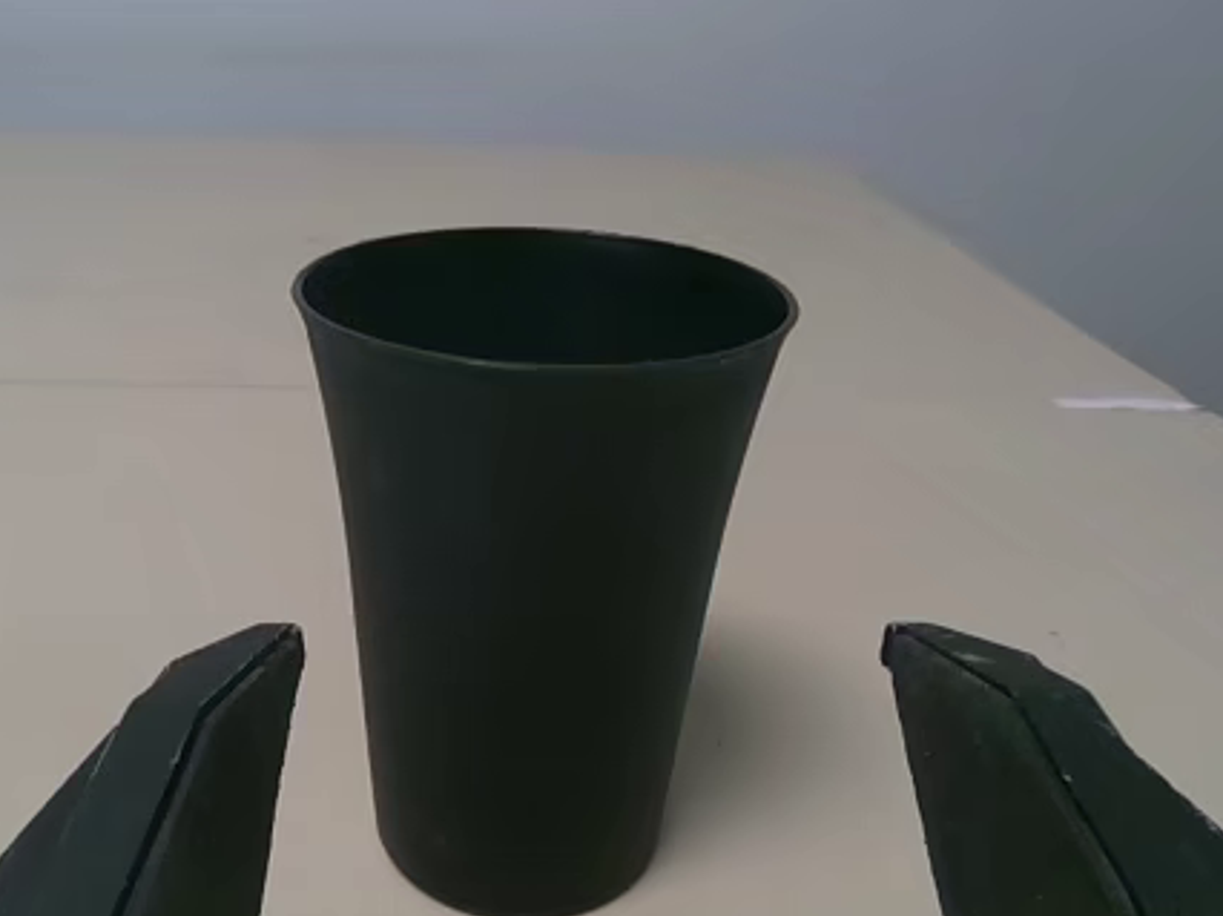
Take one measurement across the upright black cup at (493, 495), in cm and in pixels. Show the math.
Physical span ≈ 13.4 cm
Edges: (396, 864), (563, 231)
Apparent span = √((563 − 396)² + (864 − 231)²) = 655 px
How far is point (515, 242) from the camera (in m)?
0.228
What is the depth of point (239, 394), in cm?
46.7
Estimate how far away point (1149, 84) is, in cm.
113.0
